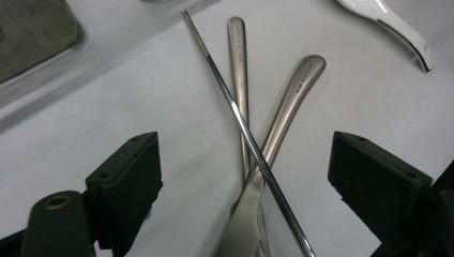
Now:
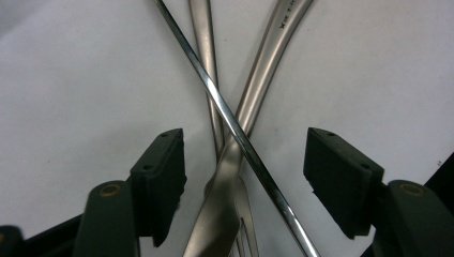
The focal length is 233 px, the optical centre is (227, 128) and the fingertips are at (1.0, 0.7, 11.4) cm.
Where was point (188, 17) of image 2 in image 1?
[231, 77]
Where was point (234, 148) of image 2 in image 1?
[258, 176]
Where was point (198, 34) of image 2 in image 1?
[237, 90]
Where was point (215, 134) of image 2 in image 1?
[244, 165]
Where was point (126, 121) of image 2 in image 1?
[177, 149]
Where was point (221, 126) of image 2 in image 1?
[249, 159]
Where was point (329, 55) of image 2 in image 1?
[329, 114]
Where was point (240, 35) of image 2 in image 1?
[266, 94]
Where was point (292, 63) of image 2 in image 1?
[303, 117]
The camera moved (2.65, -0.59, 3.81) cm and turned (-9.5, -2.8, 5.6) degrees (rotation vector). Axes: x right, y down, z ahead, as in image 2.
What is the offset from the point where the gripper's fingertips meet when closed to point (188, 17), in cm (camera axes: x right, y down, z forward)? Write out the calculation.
In image 1: (231, 77)
Lens distortion: small
With the camera's turn undone = (231, 77) rotated by (9.5, 2.8, -5.6) degrees = (236, 34)
Parallax in x = 236 - 188 = 48 px
Pixels from centre = 236 - 227 = 9 px
Depth = (focal length × move right - pixels from centre × move ahead) / parallax = (233 × 2.65 - 9 × 3.81) / 48 = (617.45 - 34.29) / 48 = 583.16 / 48 = 12.1 cm
Right of the camera = (x - centre x) × depth / focal length = (188 - 227) × 12.1 / 233 = -2.0 cm
Down from the camera = (y - centre y) × depth / focal length = (17 - 128) × 12.1 / 233 = -5.8 cm
From the fingertips = (right, down, depth) - fingertips = (-2.0, -5.8, 12.1) - (1.0, 0.7, 11.4) = (-3.0, -6.5, 0.7) cm
Would the fingertips close on that exact spot? no
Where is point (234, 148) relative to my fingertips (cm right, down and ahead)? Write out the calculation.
In image 1: (258, 176)
Lens distortion: small
With the camera's turn undone = (258, 176) rotated by (9.5, 2.8, -5.6) degrees = (272, 133)
Parallax in x = 272 - 234 = 38 px
Pixels from centre = 272 - 227 = 45 px
Depth = (focal length × move right - pixels from centre × move ahead) / parallax = (233 × 2.65 - 45 × 3.81) / 38 = (617.45 - 171.45) / 38 = 446 / 38 = 11.7 cm
Right of the camera = (x - centre x) × depth / focal length = (234 - 227) × 11.7 / 233 = 0.4 cm
Down from the camera = (y - centre y) × depth / focal length = (148 - 128) × 11.7 / 233 = 1.0 cm
From the fingertips = (right, down, depth) - fingertips = (0.4, 1.0, 11.7) - (1.0, 0.7, 11.4) = (-0.6, 0.3, 0.3) cm
Would the fingertips close on that exact spot? yes
